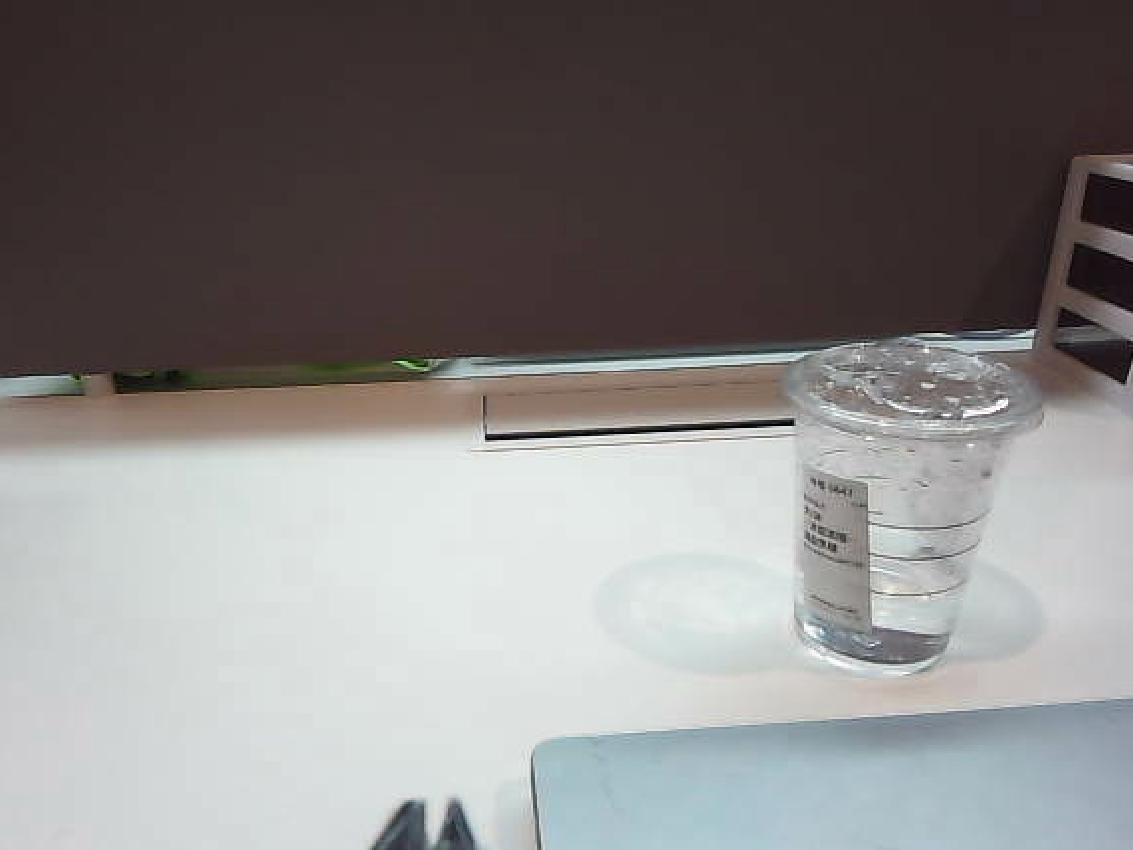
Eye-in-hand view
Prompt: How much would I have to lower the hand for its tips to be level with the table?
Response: I'd estimate 0.169 metres.

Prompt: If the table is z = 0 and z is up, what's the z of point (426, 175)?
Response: Its height is 0.160 metres.

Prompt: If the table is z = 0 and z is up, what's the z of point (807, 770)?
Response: Its height is 0.022 metres.

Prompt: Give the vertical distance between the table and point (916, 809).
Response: It's 0.022 metres up.

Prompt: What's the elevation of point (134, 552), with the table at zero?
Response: It's 0.000 metres up.

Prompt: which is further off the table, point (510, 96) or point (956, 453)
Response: It's point (510, 96).

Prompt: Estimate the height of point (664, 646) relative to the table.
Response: Its height is 0.000 metres.

